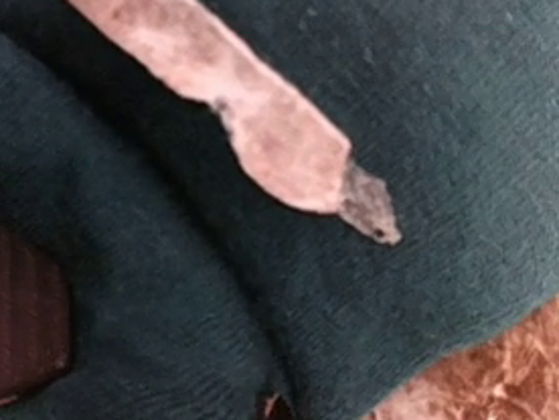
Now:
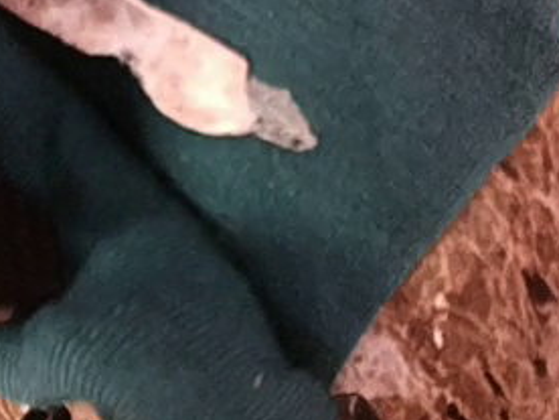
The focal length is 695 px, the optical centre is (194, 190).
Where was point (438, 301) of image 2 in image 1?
[496, 390]
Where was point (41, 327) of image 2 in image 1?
moved
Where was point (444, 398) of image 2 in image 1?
out of view
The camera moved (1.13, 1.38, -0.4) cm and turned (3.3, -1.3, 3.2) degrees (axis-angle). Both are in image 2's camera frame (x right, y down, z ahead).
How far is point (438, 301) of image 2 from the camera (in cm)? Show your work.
In image 1: (496, 390)
Lens distortion: too large to triangulate
Depth by eye ≈ 8.1 cm
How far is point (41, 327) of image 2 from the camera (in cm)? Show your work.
In image 1: it moved, so can't triangulate
Depth by eye ≈ 7.4 cm
